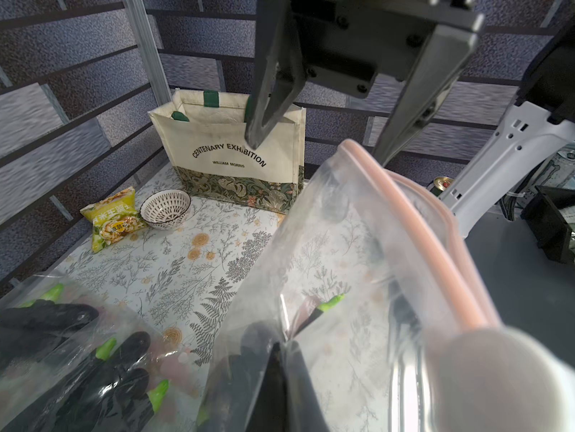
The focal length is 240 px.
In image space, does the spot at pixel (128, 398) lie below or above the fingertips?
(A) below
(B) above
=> A
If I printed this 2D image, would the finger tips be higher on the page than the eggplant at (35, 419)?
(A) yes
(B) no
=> A
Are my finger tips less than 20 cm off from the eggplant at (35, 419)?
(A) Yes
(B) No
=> B
